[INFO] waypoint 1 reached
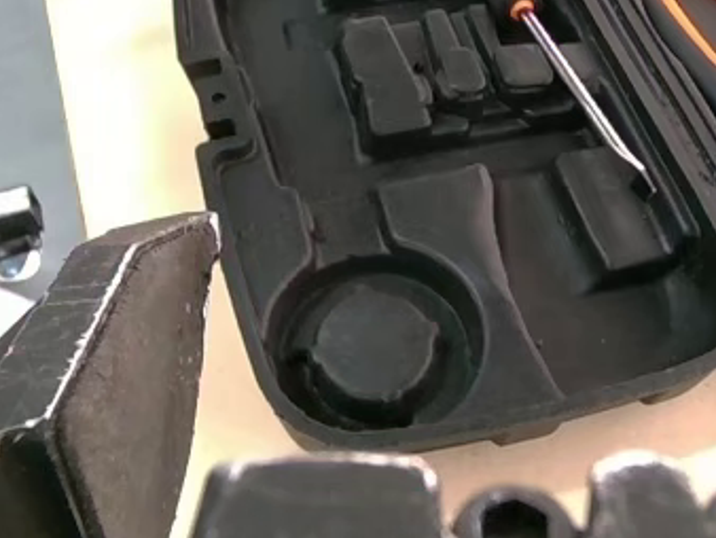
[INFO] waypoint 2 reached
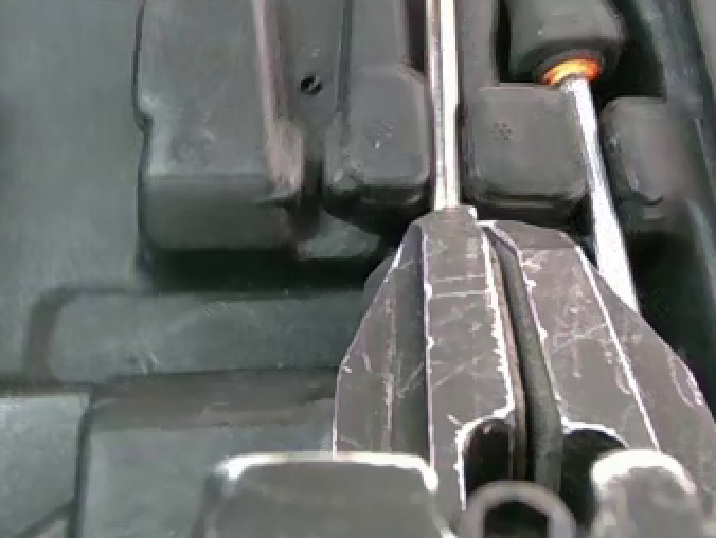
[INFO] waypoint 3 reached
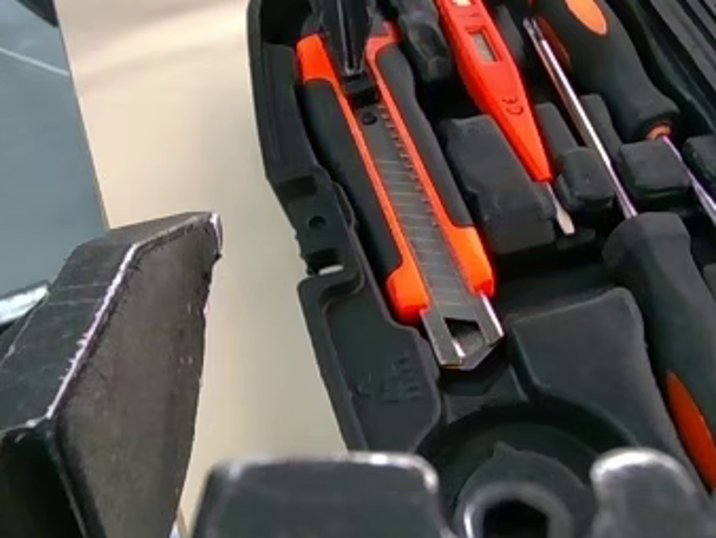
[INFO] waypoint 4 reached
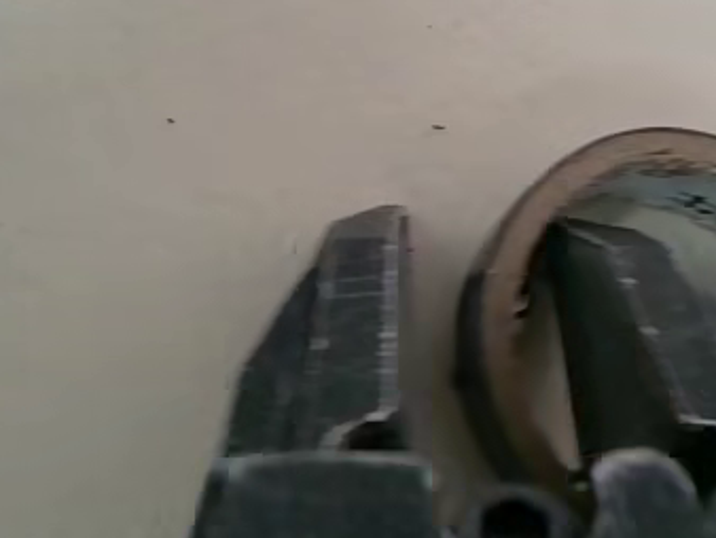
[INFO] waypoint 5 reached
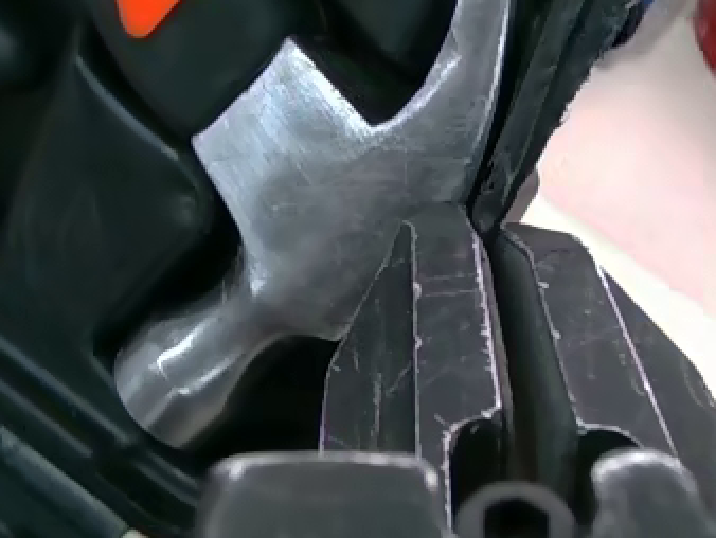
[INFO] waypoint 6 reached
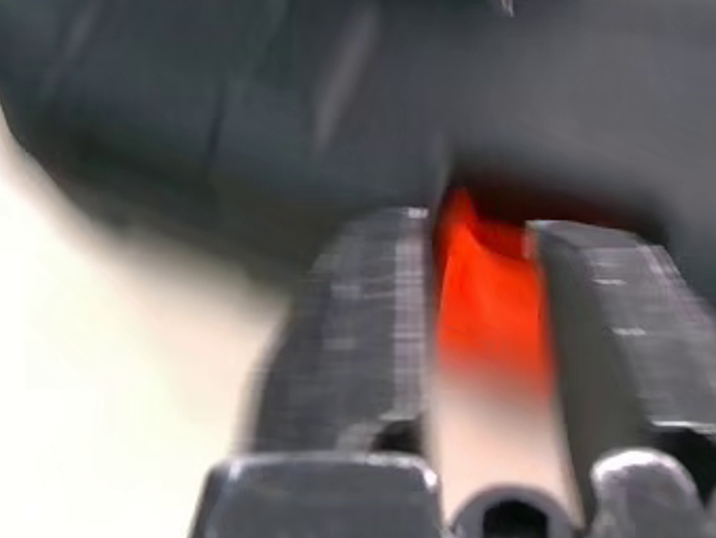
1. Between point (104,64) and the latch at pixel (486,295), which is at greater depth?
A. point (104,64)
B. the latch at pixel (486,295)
A
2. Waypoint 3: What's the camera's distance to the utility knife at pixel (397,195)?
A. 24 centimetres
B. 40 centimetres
A
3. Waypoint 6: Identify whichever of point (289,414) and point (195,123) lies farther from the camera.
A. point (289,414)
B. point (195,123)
B
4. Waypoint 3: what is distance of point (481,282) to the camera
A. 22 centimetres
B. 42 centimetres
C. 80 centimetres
A
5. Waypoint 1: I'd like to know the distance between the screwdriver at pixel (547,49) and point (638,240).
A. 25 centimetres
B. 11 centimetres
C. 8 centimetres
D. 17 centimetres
C
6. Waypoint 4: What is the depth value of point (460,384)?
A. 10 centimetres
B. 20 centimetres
A
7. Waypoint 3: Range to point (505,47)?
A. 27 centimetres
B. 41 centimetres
A
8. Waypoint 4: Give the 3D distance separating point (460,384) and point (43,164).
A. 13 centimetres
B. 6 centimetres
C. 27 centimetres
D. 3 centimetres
B
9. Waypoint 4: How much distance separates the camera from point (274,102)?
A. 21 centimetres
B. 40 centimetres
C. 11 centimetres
C
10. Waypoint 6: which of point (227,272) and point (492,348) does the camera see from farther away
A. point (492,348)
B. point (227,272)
B
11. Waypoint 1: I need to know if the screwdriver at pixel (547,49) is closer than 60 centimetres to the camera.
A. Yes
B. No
A
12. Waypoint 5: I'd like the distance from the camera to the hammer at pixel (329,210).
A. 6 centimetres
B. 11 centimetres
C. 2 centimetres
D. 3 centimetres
B
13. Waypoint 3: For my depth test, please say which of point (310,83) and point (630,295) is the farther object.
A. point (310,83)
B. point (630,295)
A
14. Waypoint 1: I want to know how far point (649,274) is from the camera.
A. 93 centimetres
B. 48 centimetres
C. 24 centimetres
C
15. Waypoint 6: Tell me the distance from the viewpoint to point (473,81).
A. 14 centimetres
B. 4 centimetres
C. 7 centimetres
A
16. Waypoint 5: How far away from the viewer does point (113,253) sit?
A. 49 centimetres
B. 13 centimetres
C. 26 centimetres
B
